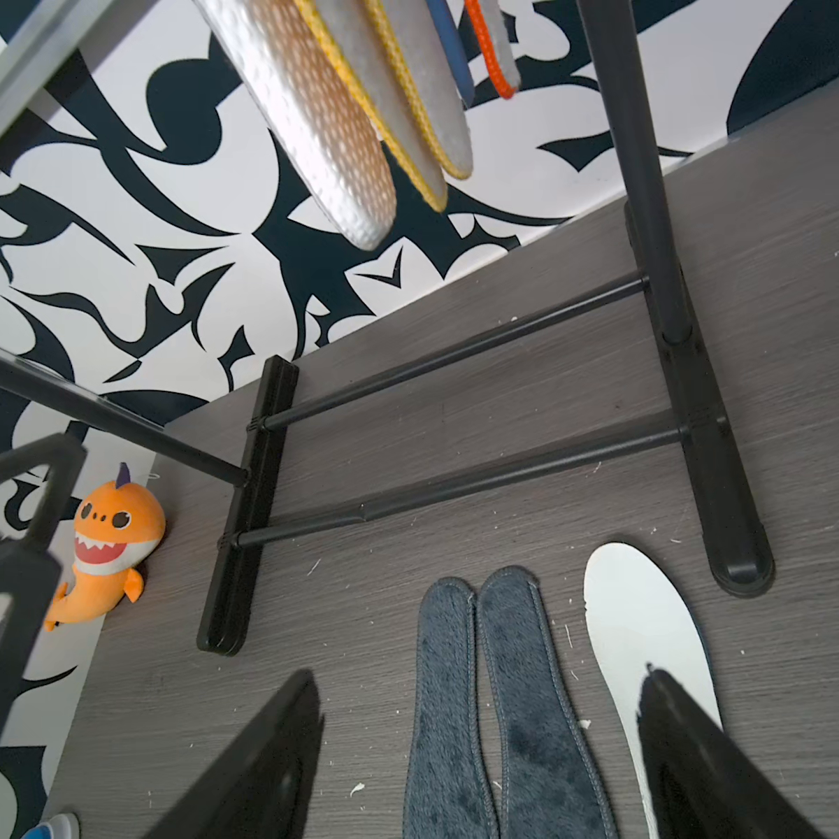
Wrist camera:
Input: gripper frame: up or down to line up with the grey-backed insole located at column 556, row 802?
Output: down
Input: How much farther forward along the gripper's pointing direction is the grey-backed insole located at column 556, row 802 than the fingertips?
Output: 4.7 inches
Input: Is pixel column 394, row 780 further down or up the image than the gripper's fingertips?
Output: down
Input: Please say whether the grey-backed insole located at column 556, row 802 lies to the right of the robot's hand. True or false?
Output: true
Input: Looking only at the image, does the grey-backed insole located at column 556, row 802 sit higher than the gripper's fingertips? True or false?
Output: false
